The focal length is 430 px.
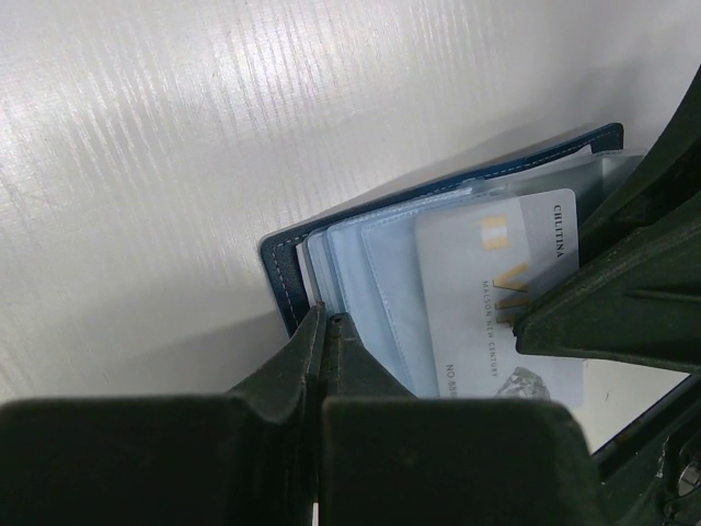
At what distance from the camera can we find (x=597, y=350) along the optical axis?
14.0 centimetres

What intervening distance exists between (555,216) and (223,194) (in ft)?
0.350

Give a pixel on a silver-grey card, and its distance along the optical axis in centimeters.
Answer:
(482, 296), 15.0 centimeters

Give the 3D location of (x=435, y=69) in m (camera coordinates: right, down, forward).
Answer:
(0.030, -0.072, 0.155)

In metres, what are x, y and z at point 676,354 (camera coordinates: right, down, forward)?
(0.103, 0.028, 0.135)

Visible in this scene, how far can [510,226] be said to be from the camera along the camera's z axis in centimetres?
14.1

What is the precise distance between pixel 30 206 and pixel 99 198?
16mm

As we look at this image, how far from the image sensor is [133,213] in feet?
0.397

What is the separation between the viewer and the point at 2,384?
115 mm

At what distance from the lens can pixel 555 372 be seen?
0.552ft

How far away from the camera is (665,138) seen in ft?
0.479

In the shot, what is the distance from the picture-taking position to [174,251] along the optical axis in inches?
5.04

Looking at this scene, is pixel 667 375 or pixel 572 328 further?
pixel 667 375

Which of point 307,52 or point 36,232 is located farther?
point 307,52

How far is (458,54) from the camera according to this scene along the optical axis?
158 mm

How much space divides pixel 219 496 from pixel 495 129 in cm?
17.2

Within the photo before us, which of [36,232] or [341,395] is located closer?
[341,395]
